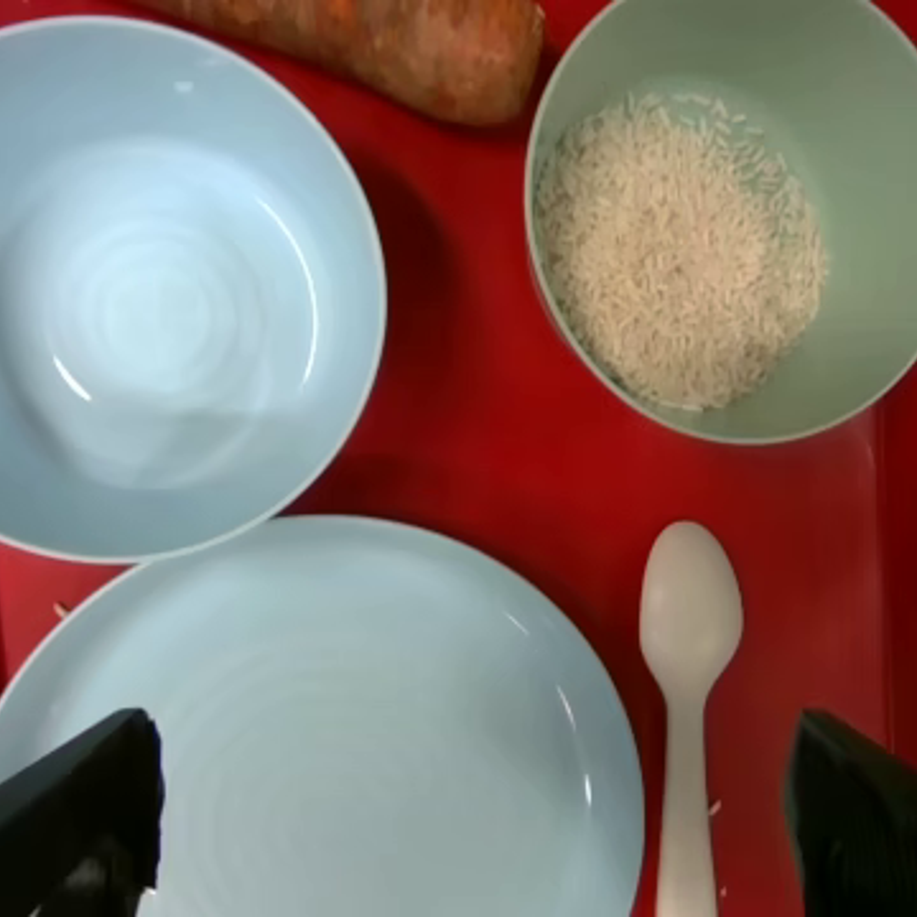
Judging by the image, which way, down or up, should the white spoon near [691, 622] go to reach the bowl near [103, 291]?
up
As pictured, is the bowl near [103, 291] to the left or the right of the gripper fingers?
left
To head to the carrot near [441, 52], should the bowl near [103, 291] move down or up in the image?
up
